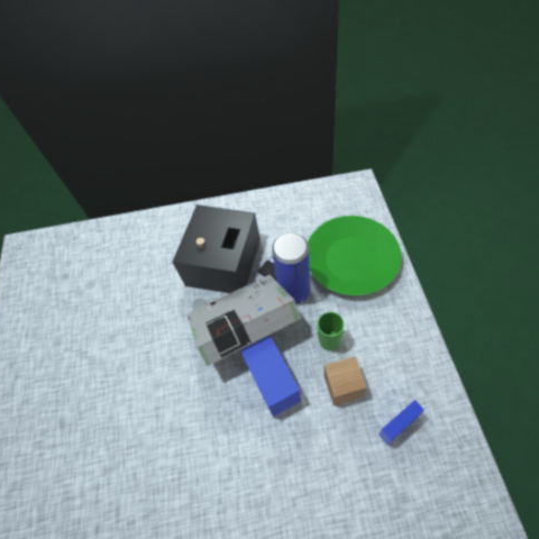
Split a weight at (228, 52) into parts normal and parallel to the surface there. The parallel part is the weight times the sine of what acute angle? 90 degrees
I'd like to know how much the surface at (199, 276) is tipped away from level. 90 degrees
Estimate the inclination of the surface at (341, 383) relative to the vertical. 90 degrees
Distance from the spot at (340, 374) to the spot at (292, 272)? 15.9 centimetres
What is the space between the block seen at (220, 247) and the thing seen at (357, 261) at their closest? 8.8 centimetres
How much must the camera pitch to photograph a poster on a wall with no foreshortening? 58 degrees
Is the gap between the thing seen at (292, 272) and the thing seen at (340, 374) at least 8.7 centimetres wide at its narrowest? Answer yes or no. Yes
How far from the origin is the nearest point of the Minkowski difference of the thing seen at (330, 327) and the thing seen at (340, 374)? 3.1 centimetres
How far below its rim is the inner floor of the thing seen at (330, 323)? 6.2 centimetres
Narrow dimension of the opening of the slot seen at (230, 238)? 2.1 centimetres
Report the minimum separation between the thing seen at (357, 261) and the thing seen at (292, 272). 0.9 centimetres
